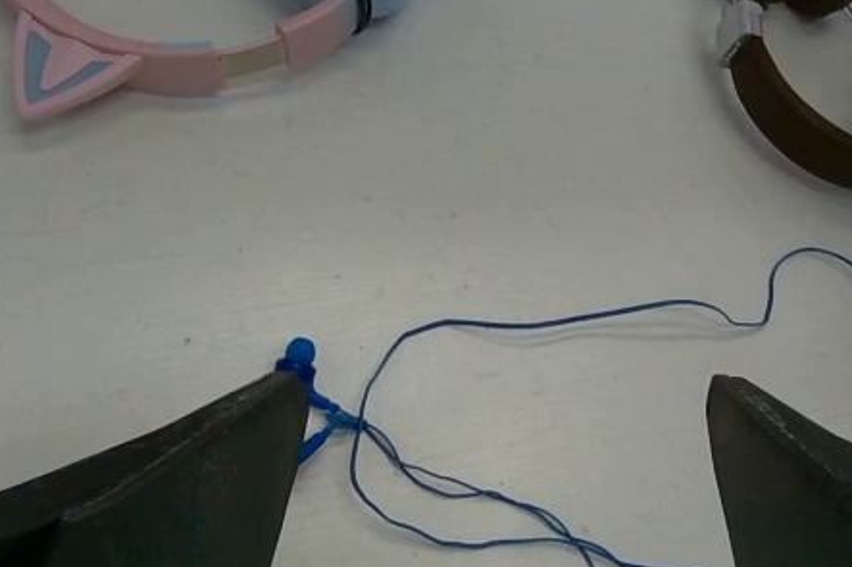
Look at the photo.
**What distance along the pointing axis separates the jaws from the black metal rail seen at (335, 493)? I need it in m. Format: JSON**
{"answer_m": null}

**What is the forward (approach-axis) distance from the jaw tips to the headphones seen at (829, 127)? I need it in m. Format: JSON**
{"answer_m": 0.264}

